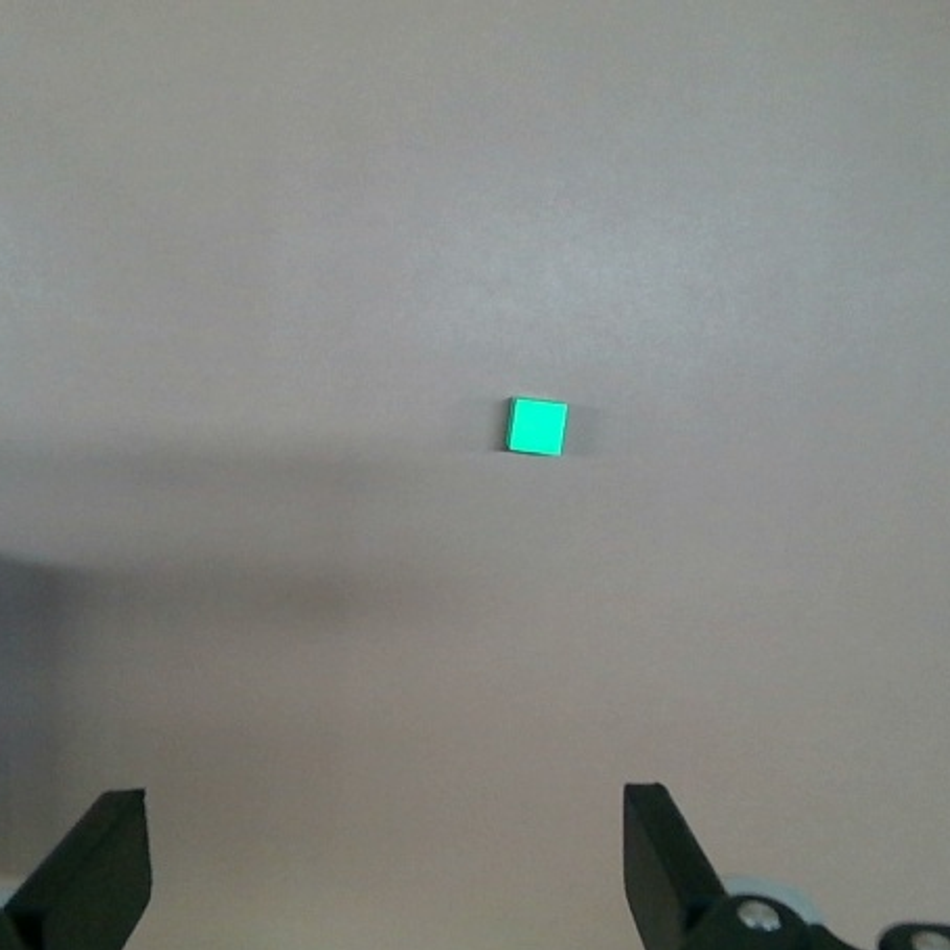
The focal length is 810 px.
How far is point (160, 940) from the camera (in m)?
0.663
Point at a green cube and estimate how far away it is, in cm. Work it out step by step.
Position in the image: (534, 430)
Endpoints: (510, 423), (564, 430)
Apparent span = √((564 - 510)² + (430 - 423)²) = 54 px
Actual span ≈ 3.7 cm
Distance from the camera = focal length · actual span / apparent span = 810 · 3.7 / 54 = 55.5 cm
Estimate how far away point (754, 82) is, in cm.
53.7
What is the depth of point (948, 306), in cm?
56.2
